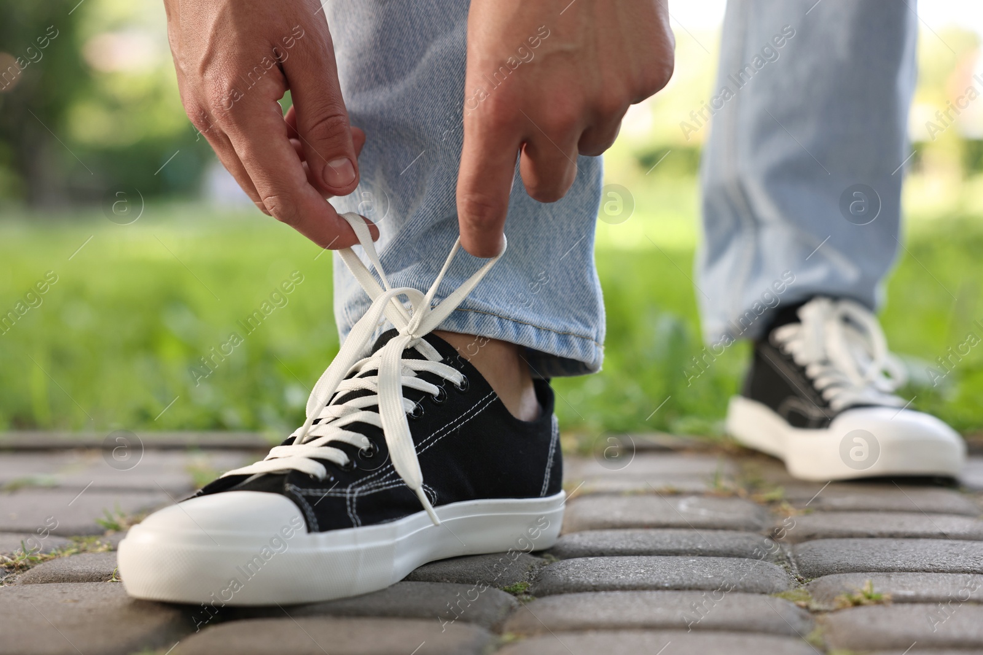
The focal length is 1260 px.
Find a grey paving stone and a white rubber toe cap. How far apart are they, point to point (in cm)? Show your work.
Grey paving stone: at (661, 612), depth ~ 69.8 cm
White rubber toe cap: at (225, 515), depth ~ 70.1 cm
Difference across the image ~ 24.9 cm
Depth difference = 70.1 - 69.8 = 0.3 cm
Total distance = sqrt(difference across the image**2 + depth difference**2) = sqrt(24.9**2 + 0.3**2) = 24.9 cm
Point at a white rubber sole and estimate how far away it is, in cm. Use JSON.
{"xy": [303, 558], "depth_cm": 70.3}
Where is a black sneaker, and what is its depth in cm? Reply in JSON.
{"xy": [363, 478], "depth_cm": 75.3}
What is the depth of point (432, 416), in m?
0.799
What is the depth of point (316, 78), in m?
0.773
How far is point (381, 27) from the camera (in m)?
0.828
